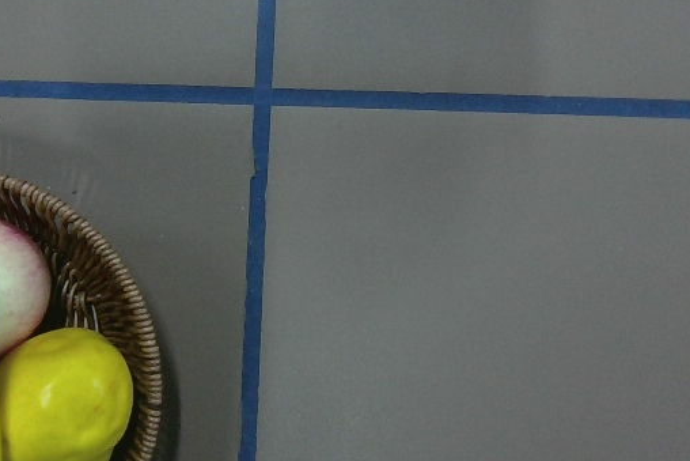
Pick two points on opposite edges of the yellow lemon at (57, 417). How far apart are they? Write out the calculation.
Physical span ≈ 6.1 cm
Edge pixels: (0, 422), (132, 411)
Span in pixels = √((132 - 0)² + (422 - 411)²) = 132 px
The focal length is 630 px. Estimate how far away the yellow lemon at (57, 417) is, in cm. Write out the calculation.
Distance from the camera = focal length × physical span / span in pixels = 630 × 6.1 / 132 = 29.1 cm
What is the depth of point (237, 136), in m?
0.36
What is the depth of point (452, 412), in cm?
35.7
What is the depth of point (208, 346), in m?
0.37
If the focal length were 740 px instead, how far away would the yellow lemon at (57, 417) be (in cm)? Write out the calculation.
Distance from the camera = focal length × physical span / span in pixels = 740 × 6.1 / 132 = 34.2 cm
